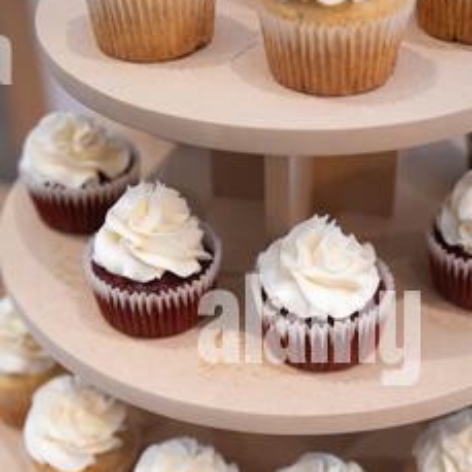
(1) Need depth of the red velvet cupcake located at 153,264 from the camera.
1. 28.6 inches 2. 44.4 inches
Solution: 1.
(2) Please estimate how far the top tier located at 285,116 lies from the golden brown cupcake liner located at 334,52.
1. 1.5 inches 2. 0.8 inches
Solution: 1.
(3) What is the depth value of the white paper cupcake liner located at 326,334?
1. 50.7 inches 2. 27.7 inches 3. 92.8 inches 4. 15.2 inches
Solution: 2.
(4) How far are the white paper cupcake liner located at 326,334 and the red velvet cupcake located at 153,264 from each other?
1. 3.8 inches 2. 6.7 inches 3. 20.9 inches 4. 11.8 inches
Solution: 1.
